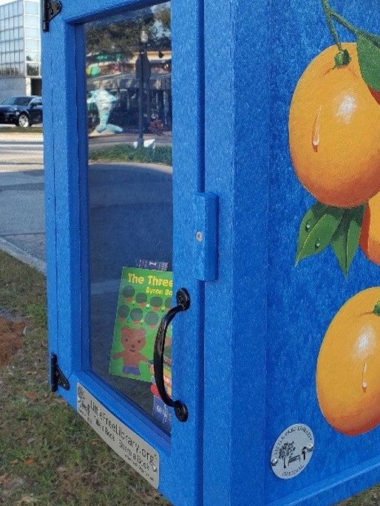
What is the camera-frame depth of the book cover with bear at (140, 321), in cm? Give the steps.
Edges: (147, 267), (137, 381)
Physical size across the view ~ 34.6 cm
Size in the image = sqrt((147 - 137)**2 + (381 - 267)**2) = 114 px
Focal length ~ 600 px
Distance = focal length * physical size / size in the image = 600 * 34.6 / 114 = 182.1 cm
